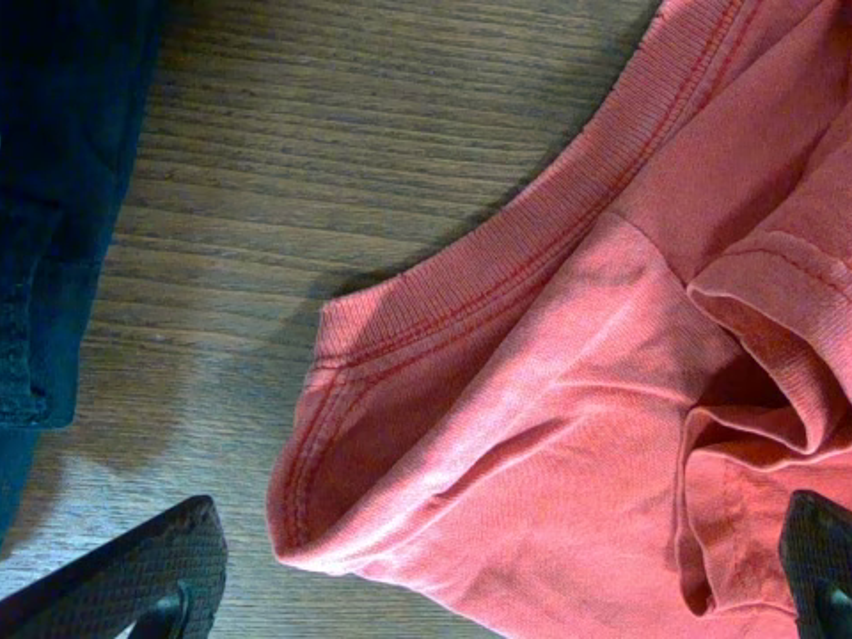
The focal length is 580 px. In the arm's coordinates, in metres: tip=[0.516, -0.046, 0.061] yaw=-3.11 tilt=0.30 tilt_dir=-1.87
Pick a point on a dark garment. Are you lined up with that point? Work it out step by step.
Dark garment: pixel (73, 47)
Going straight down, the gripper lands at: (483, 424)
Gap right in the picture: about -0.080 m
Gap up in the picture: about 0.082 m
Picture right, in the arm's axes = (cos(yaw), sin(yaw)) = (cos(-3.11), sin(-3.11)) = (-1.000, -0.032)
Picture up, in the arm's axes = (-sin(yaw), cos(yaw)) = (0.032, -1.000)
Move = gap right * picture right + gap up * picture up = -0.080 * (-1.000, -0.032) + 0.082 * (0.032, -1.000) = (0.083, -0.079) m
New position = tip + move = (0.516, -0.046) + (0.083, -0.079) = (0.599, -0.125) m
Distance to move = sqrt(0.083^2 + (-0.079)^2) = 0.115 m
Lined up (within 0.02 m)? 0.115 >= 0.02, so no
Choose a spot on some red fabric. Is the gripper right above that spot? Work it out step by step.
Red fabric: pixel (751, 316)
Going straight down, the gripper lands at: (483, 424)
Gap right in the picture: about 0.061 m
Gap up in the picture: about 0.028 m
Picture right, in the arm's axes = (cos(yaw), sin(yaw)) = (cos(-3.11), sin(-3.11)) = (-1.000, -0.032)
Picture up, in the arm's axes = (-sin(yaw), cos(yaw)) = (0.032, -1.000)
Move = gap right * picture right + gap up * picture up = 0.061 * (-1.000, -0.032) + 0.028 * (0.032, -1.000) = (-0.060, -0.030) m
New position = tip + move = (0.516, -0.046) + (-0.060, -0.030) = (0.456, -0.076) m
Distance to move = sqrt((-0.060)^2 + (-0.030)^2) = 0.067 m
Lined up (within 0.02 m)? 0.067 >= 0.02, so no
